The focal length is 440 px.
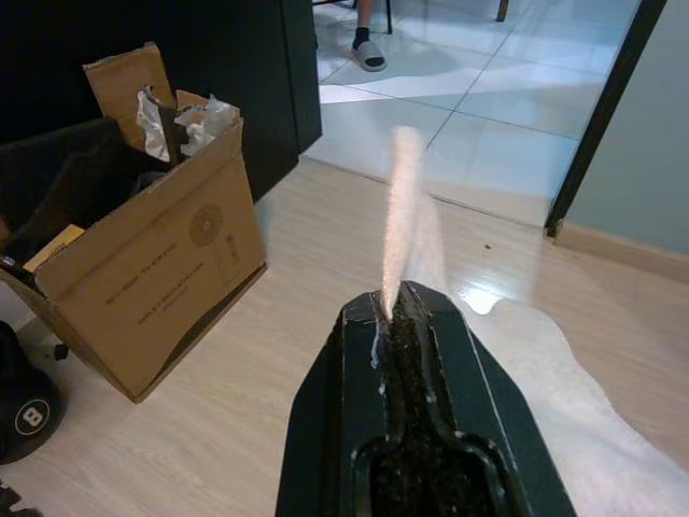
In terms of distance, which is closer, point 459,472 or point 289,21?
point 459,472

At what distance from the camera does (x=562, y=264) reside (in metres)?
1.071

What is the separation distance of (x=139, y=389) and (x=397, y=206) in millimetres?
897

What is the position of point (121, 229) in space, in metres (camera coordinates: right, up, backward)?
(-0.341, 0.041, -0.661)

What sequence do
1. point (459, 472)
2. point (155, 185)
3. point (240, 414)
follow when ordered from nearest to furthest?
point (459, 472)
point (155, 185)
point (240, 414)

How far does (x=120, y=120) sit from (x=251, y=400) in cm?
56.5

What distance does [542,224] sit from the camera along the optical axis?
1161 mm

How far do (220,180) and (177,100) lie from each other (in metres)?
0.188

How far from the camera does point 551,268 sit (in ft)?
3.479

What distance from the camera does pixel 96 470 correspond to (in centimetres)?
77.4

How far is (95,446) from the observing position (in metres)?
0.799

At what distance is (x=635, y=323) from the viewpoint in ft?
3.126

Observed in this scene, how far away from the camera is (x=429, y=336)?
7.1cm

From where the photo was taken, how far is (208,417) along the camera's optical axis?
0.828 m

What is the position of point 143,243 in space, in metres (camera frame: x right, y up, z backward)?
(-0.331, 0.022, -0.712)

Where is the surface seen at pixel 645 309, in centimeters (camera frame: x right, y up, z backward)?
(66.7, -11.7, -97.7)

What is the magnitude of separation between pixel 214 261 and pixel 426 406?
865 mm

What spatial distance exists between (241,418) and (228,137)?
51.7 centimetres

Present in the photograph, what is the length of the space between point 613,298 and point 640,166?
297mm

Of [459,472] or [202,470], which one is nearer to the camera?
[459,472]

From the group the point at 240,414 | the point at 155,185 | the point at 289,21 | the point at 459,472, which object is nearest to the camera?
the point at 459,472

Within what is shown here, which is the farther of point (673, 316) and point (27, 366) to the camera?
point (673, 316)

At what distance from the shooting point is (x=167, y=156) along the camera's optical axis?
2.558 feet
